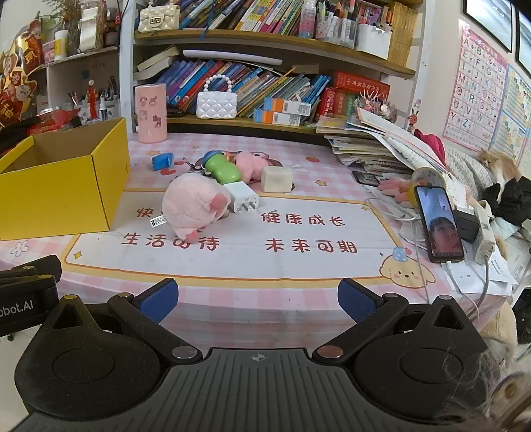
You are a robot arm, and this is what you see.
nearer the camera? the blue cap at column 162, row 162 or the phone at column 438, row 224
the phone
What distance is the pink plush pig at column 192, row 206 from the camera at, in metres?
0.283 m
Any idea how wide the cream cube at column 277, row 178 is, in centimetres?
5.8 cm
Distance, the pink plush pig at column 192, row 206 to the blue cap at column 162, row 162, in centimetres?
25.1 cm
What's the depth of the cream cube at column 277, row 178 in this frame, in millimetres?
434 mm
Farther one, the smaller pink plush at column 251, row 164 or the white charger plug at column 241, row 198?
the smaller pink plush
